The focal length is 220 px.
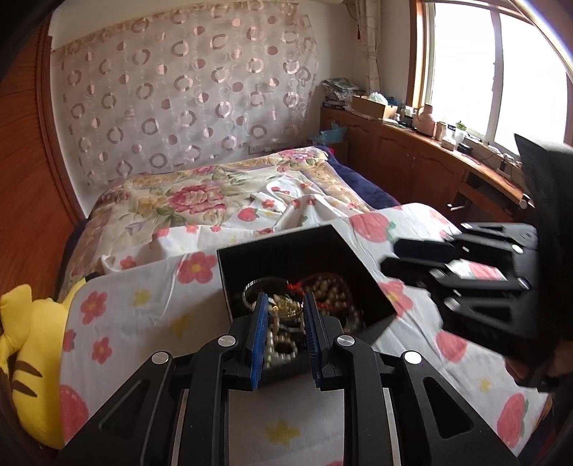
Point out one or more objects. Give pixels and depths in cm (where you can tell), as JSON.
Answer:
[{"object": "red cord", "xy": [295, 288]}, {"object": "wooden cabinet", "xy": [412, 154], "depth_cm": 119.5}, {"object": "yellow plush toy", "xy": [22, 358]}, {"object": "floral quilt", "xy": [201, 194], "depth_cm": 94.6}, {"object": "open black box", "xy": [287, 247], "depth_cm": 23.3}, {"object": "flower-and-strawberry print cloth", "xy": [143, 305], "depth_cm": 21.9}]

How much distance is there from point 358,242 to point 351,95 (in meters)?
1.94

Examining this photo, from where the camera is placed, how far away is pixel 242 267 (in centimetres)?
22.5

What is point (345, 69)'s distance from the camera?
1.64m

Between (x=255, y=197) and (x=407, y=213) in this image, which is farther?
(x=255, y=197)

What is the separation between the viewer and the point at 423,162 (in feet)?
3.73

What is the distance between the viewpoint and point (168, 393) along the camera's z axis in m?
0.05

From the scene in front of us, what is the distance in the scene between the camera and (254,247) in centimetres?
22.0

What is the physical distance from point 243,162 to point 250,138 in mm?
790

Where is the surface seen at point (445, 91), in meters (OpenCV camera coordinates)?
(1.304, -1.248, 1.104)

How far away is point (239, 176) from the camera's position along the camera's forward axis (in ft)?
3.51

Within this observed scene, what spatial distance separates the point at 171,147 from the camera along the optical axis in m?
1.56

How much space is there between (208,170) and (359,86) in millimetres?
1699

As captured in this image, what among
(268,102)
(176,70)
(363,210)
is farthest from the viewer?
(268,102)

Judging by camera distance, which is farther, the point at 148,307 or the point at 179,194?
the point at 179,194

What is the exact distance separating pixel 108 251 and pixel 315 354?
2.708 feet

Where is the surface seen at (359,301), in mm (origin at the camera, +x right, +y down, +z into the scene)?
(73, 58, 208)

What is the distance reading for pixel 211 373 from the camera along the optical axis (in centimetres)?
6.0
